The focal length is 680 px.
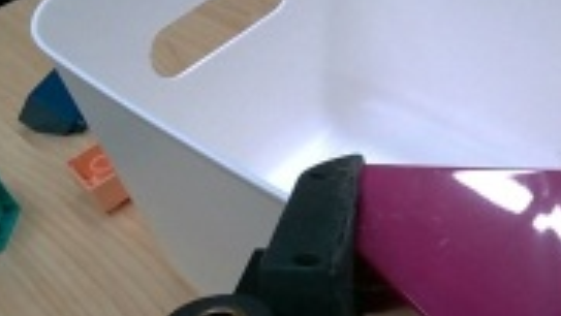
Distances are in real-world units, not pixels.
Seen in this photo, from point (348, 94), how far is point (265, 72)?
0.06 m

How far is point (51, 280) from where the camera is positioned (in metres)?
0.37

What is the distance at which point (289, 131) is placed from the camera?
38.3 centimetres

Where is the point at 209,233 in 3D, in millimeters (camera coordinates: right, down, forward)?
(-24, 27, 242)

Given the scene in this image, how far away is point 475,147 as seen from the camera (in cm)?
35.9

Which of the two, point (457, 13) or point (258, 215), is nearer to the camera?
point (258, 215)

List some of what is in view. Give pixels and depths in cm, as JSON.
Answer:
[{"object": "magenta brick", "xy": [488, 286], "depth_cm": 8.4}]

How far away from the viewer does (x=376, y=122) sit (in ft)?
1.29

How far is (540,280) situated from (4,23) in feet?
1.81

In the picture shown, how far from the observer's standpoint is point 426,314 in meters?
0.08

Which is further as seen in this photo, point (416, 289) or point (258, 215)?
point (258, 215)

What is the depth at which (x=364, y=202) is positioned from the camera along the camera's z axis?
9.6cm

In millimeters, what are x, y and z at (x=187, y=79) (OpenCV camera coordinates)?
(-40, -36, 322)

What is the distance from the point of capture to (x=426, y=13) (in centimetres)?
34.4

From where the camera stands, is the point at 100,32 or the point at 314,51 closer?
the point at 100,32

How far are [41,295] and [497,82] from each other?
25.3cm

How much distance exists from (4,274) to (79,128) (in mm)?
109

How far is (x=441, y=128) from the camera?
14.73 inches
